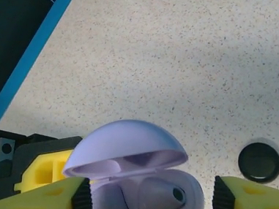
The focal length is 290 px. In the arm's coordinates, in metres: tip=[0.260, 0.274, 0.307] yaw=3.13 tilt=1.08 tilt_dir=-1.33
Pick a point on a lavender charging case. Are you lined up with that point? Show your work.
Lavender charging case: pixel (194, 202)
Going straight down, the gripper lands at: (164, 196)
Gap right in the picture ~ 0.008 m
Gap up in the picture ~ -0.002 m
Picture right, in the arm's axes = (cos(yaw), sin(yaw)) = (cos(3.13), sin(3.13)) = (-1.000, 0.012)
Picture up, in the arm's axes = (-sin(yaw), cos(yaw)) = (-0.012, -1.000)
Move = gap right * picture right + gap up * picture up = 0.008 * (-1.000, 0.012) + (-0.002) * (-0.012, -1.000) = (-0.008, 0.002) m
Goal = tip + move = (0.260, 0.274) + (-0.008, 0.002) = (0.252, 0.276) m
Length of the move = sqrt((-0.008)**2 + 0.002**2) = 0.008 m
Lined up (within 0.02 m)? 0.008 < 0.02, so yes
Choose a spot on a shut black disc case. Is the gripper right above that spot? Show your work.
Shut black disc case: pixel (259, 162)
Going straight down, the gripper lands at: (164, 196)
Gap right in the picture ~ 0.011 m
Gap up in the picture ~ 0.082 m
Picture right, in the arm's axes = (cos(yaw), sin(yaw)) = (cos(3.13), sin(3.13)) = (-1.000, 0.012)
Picture up, in the arm's axes = (-sin(yaw), cos(yaw)) = (-0.012, -1.000)
Move = gap right * picture right + gap up * picture up = 0.011 * (-1.000, 0.012) + 0.082 * (-0.012, -1.000) = (-0.012, -0.082) m
Goal = tip + move = (0.260, 0.274) + (-0.012, -0.082) = (0.248, 0.192) m
Length of the move = sqrt((-0.012)**2 + (-0.082)**2) = 0.083 m
Lined up (within 0.02 m)? 0.083 >= 0.02, so no
